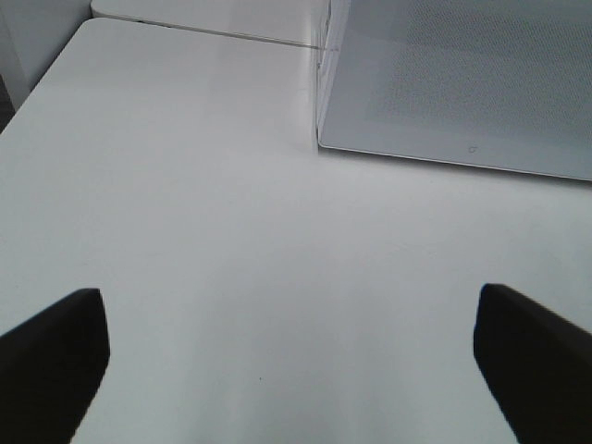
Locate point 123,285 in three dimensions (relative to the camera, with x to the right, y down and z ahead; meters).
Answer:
(-0.141, 0.069, 0.380)

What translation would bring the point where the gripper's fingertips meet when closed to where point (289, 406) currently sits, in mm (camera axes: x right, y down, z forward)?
(-3, 115, 209)

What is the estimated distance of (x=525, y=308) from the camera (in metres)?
0.104

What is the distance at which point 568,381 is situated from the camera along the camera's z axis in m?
0.086

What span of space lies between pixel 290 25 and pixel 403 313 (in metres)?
0.491

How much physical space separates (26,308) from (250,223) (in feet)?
0.637

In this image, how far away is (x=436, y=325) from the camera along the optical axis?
1.257 feet

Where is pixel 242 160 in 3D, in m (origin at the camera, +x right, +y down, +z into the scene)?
(-0.056, -0.045, 0.496)

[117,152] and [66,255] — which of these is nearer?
[66,255]

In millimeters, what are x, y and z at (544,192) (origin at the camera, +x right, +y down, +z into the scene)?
(271, -10, 500)

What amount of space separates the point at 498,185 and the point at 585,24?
0.178 metres

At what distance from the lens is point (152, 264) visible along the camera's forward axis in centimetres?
39.7

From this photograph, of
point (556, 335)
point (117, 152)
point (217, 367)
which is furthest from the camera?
point (117, 152)

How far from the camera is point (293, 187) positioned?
18.77 inches

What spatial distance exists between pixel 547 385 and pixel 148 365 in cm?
30.4

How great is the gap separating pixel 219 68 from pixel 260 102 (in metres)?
0.087

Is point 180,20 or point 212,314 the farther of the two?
point 180,20

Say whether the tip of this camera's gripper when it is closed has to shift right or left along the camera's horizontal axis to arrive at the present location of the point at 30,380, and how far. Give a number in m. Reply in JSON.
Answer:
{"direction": "left", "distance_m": 0.050}

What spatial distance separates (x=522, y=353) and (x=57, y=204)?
0.427 m

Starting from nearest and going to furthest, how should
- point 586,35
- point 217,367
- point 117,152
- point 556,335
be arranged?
1. point 556,335
2. point 217,367
3. point 586,35
4. point 117,152

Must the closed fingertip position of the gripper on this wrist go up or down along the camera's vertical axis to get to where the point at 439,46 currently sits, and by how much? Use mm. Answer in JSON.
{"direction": "up", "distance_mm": 168}

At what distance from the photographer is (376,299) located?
0.397 meters

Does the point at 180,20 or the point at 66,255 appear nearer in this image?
the point at 66,255

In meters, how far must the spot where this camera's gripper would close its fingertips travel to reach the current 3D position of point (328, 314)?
0.271

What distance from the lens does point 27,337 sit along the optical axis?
9.1 centimetres

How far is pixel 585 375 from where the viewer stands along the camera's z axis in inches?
3.21

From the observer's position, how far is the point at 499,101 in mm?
441
